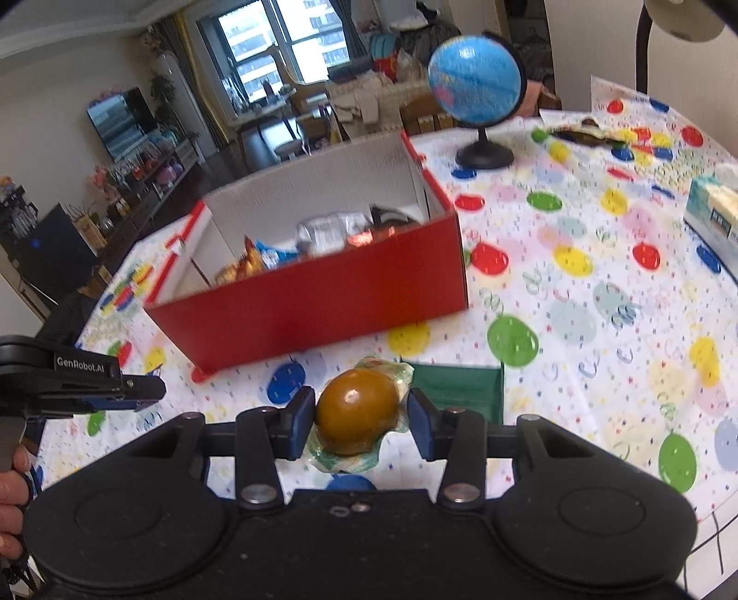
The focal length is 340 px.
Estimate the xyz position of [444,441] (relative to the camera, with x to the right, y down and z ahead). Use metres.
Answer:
(0.023, 0.036, 0.091)

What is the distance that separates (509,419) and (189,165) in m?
4.555

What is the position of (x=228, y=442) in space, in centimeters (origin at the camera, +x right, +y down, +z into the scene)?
(-3.8, 3.6, 8.7)

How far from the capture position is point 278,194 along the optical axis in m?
0.421

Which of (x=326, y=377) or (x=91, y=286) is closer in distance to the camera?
(x=326, y=377)

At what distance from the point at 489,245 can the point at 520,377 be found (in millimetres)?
167

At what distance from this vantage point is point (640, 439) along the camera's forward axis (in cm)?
17.9

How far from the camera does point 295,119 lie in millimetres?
3314

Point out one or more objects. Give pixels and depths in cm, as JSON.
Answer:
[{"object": "green packet", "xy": [455, 385], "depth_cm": 25.1}, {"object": "brown wrapped egg", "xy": [357, 411], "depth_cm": 13.1}]

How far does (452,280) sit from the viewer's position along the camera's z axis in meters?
0.276

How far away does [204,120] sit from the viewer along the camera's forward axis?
12.551 feet

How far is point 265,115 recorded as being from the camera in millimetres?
2982

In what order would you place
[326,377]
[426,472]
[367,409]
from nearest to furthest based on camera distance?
[367,409], [426,472], [326,377]

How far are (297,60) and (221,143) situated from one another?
5.301 ft

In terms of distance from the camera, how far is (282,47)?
3.575m

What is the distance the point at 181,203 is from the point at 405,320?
3.551m

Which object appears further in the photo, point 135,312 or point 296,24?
point 296,24

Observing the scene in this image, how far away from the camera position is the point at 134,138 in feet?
9.534
